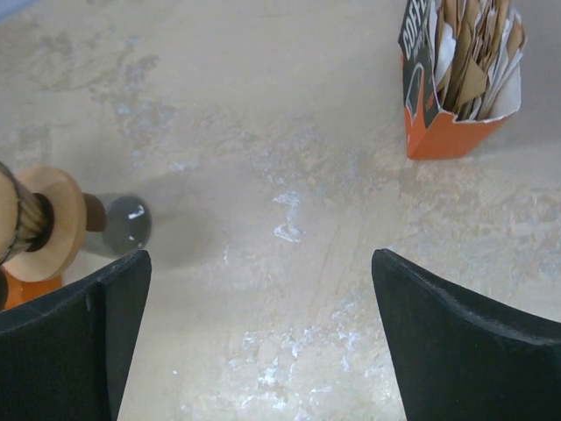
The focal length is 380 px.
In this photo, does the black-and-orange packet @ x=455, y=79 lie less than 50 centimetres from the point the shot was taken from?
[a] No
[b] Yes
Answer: [b]
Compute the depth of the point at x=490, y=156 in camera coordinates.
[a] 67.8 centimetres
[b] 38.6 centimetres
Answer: [b]
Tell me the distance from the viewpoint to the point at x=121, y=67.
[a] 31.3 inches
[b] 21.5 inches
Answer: [b]
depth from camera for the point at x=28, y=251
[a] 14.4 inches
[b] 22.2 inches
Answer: [a]
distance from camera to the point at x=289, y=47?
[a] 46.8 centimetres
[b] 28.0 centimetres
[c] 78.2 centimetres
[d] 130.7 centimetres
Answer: [a]
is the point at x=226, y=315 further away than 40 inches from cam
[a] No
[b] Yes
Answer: [a]
